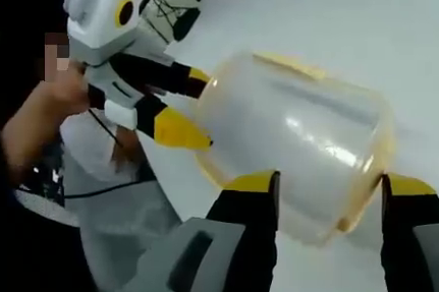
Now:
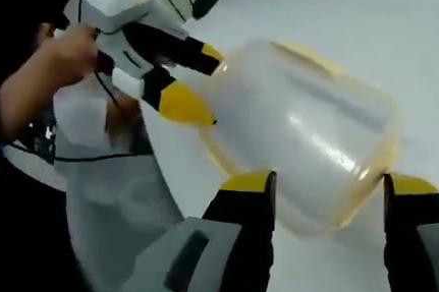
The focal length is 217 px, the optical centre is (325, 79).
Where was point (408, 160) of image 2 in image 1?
[402, 153]
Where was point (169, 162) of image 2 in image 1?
[172, 187]
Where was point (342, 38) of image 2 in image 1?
[321, 39]
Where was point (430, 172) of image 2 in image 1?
[426, 163]
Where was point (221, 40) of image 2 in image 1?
[205, 59]
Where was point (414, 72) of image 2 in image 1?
[396, 64]
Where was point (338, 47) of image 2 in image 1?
[318, 49]
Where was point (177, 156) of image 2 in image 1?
[179, 180]
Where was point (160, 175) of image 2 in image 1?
[166, 201]
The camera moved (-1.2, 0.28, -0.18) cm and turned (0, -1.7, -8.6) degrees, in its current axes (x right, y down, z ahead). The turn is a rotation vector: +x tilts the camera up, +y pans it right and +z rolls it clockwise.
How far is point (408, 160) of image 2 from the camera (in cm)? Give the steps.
In image 1: (402, 153)
Lens distortion: too large to triangulate
Depth by eye ≈ 17.2 cm
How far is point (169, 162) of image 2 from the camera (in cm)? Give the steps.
In image 1: (172, 187)
Lens distortion: too large to triangulate
Depth by eye ≈ 25.2 cm
